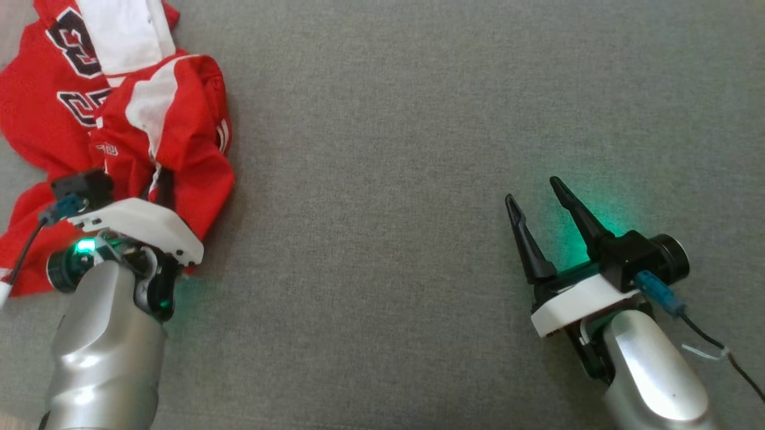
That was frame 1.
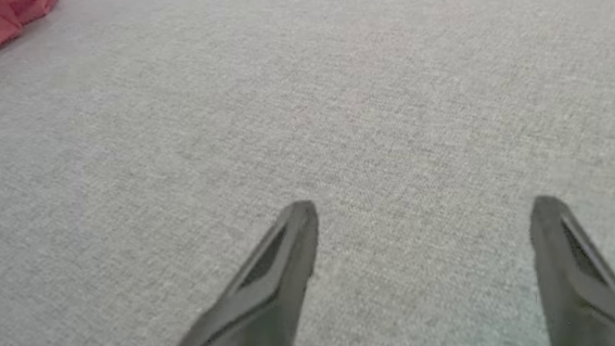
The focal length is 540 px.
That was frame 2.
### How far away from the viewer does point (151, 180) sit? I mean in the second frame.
It's 7.4 inches away.

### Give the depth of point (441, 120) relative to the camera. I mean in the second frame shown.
Point (441, 120) sits about 6.9 inches away.

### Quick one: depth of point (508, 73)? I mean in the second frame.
Point (508, 73) sits about 7.5 inches away.

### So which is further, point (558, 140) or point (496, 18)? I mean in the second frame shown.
Point (496, 18), it's more distant.

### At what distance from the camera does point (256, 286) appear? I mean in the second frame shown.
Estimated at 3.6 inches.

